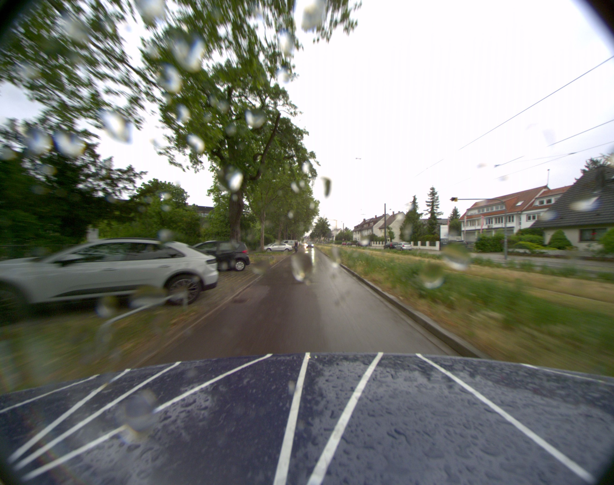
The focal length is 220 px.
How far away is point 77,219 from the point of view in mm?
8718

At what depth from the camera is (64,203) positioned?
8387 millimetres

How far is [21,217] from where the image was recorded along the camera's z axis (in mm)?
6911

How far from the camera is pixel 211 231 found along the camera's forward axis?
2550cm

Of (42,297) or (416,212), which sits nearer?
(42,297)

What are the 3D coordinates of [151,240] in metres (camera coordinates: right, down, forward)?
(-9.50, -0.26, 13.08)

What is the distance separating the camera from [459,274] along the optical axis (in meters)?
10.6

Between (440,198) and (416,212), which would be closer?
(440,198)

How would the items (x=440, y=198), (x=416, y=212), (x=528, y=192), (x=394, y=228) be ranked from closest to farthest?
(x=440, y=198) → (x=416, y=212) → (x=528, y=192) → (x=394, y=228)

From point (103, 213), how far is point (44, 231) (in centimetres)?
210

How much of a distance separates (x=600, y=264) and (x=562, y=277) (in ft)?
35.7

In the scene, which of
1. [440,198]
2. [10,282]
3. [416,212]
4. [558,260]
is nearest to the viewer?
[10,282]

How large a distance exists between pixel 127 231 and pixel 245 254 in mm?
7610

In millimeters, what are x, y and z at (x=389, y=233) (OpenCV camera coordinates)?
(21543, -3133, 57047)

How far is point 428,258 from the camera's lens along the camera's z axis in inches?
752

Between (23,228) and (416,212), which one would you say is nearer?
(23,228)

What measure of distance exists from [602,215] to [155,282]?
32.2m

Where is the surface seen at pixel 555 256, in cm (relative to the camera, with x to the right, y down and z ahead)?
(2034, 93, 1772)

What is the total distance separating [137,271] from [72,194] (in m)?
8.09

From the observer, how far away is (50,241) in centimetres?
803

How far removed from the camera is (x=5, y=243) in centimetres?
695

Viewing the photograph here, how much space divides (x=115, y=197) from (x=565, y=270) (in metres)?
21.4

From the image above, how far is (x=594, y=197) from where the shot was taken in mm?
20684
